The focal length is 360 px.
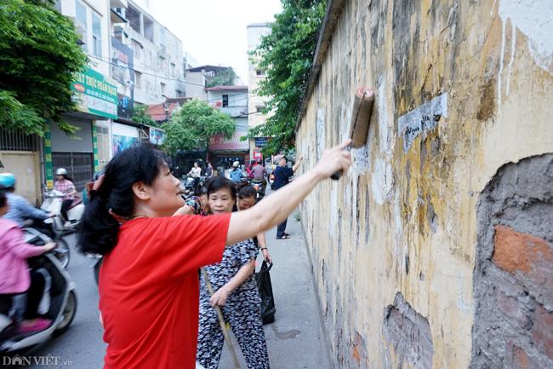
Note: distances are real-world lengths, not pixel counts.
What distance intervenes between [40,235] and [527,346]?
431 cm

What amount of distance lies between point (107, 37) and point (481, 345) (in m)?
18.2

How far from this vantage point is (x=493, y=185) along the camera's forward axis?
742 mm

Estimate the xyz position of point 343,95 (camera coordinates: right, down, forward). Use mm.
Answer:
(483, -646, 2580)

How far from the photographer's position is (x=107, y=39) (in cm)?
1569

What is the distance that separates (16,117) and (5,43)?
1.67m

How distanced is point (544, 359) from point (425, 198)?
0.52m

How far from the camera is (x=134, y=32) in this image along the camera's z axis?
25.7 meters

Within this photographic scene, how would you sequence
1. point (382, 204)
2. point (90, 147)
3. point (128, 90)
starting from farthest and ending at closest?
point (128, 90) > point (90, 147) > point (382, 204)

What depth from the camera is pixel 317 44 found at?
3.72 meters

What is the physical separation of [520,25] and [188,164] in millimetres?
30216

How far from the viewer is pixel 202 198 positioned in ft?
10.5

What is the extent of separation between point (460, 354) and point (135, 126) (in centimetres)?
2070

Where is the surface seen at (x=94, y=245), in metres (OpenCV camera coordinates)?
(-0.69, 0.23, 1.35)

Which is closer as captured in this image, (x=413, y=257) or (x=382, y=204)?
(x=413, y=257)

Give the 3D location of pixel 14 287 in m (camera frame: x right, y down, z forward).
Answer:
(-2.13, 0.84, 2.90)

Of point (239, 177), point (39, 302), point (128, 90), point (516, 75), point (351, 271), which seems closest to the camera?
point (516, 75)

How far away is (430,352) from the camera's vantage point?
1.05 m

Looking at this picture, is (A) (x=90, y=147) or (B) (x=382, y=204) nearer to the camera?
(B) (x=382, y=204)

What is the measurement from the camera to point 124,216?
143cm

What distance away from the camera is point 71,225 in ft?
24.3

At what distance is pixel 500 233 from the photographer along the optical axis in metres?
0.74

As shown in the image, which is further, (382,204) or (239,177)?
(239,177)
